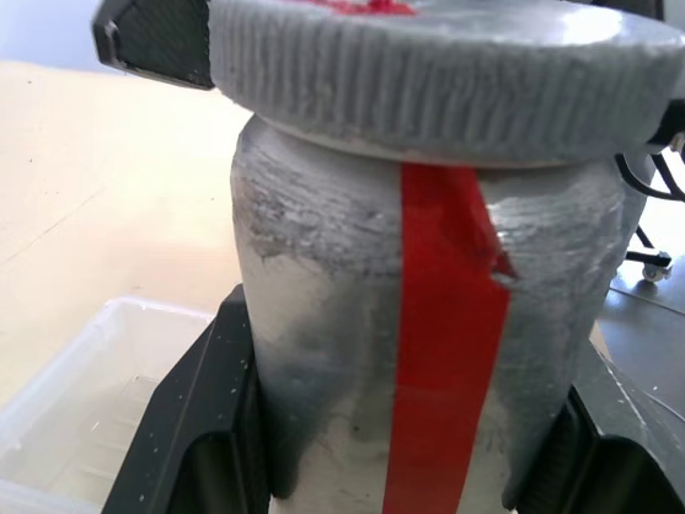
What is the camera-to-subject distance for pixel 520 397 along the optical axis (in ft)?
0.186

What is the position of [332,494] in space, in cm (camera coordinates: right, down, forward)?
(-0.1, 3.3, 6.6)

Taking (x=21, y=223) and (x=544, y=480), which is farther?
(x=21, y=223)

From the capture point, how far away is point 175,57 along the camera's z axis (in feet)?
0.241

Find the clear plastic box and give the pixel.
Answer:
[70,421]

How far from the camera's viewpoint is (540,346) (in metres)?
0.055

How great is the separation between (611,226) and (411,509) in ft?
0.148

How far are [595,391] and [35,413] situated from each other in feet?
0.863

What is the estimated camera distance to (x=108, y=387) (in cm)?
25.4

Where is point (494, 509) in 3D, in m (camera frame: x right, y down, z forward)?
(0.022, 0.036, 0.068)

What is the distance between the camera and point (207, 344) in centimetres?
6.9

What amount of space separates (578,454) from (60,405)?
0.257 metres

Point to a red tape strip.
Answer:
[444, 353]

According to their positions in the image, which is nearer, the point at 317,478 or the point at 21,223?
the point at 317,478

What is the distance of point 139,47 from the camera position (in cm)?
6.8

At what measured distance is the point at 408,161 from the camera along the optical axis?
0.052 metres

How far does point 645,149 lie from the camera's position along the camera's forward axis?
0.064 m

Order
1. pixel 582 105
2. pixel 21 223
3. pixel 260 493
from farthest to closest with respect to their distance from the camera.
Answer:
pixel 21 223, pixel 260 493, pixel 582 105
